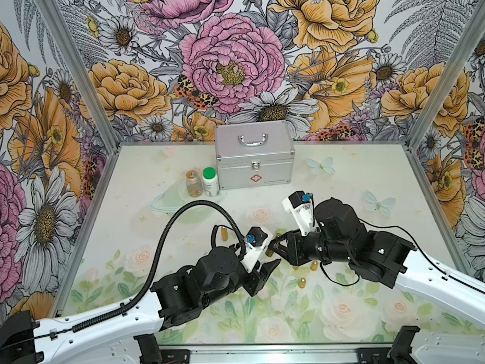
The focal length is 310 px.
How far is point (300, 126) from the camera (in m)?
1.224
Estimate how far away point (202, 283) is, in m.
0.548
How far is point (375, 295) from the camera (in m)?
0.868
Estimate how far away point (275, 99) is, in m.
1.125
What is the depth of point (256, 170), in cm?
103.1
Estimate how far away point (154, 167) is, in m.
1.163
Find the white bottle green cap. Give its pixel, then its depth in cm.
(210, 174), 101.7 cm
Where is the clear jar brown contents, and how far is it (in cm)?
(194, 186), 105.5 cm
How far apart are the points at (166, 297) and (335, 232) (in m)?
0.319
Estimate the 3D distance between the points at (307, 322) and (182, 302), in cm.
41.4
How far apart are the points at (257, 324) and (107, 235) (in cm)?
53.4
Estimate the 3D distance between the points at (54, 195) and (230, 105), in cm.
62.5
